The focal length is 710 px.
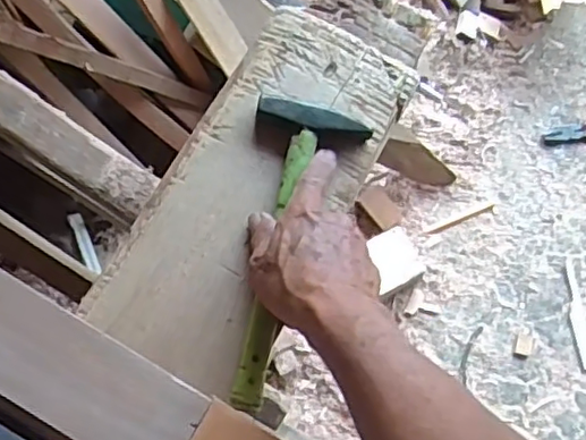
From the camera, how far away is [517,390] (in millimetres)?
1237

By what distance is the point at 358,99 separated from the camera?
0.59 meters

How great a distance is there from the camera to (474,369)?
1.24 meters

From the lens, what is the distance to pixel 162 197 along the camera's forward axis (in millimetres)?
553

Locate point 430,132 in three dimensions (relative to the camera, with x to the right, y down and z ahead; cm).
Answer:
(25.6, -16.4, 132.9)

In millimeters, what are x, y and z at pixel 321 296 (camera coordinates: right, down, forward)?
(17, 47, 433)

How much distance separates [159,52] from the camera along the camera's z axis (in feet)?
3.49

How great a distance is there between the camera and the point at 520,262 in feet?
4.24

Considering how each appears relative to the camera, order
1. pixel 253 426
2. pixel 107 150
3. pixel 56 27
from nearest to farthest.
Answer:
pixel 253 426, pixel 107 150, pixel 56 27

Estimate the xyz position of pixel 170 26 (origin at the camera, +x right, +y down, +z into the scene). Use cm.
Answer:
(-16.6, -26.3, 96.5)

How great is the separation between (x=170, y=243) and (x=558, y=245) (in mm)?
959

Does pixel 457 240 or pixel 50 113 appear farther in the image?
pixel 457 240

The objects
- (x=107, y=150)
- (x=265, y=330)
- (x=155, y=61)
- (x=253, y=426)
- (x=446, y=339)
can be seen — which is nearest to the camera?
(x=253, y=426)

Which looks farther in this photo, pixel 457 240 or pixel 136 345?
pixel 457 240

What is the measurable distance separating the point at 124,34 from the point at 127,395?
690mm

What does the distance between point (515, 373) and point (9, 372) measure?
1.00 meters

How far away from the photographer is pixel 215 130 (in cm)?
56.9

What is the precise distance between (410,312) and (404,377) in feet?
2.92

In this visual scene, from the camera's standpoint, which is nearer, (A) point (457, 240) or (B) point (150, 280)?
(B) point (150, 280)

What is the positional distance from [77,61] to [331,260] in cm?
55.2

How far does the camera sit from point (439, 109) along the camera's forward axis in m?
1.33

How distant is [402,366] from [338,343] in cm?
4.3

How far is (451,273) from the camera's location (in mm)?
1268
